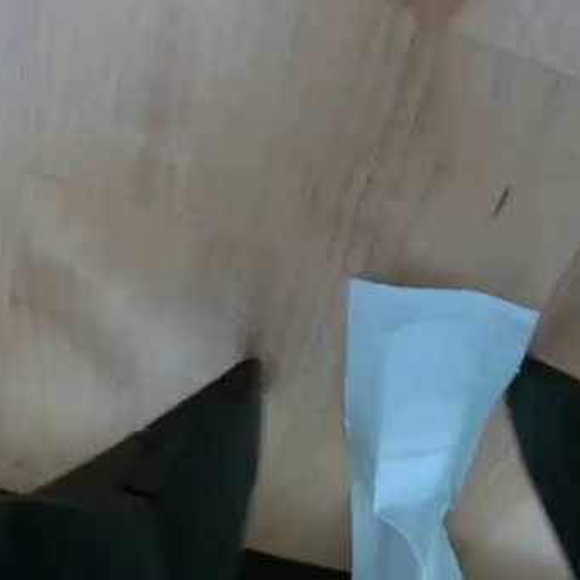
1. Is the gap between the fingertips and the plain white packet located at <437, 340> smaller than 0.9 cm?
No.
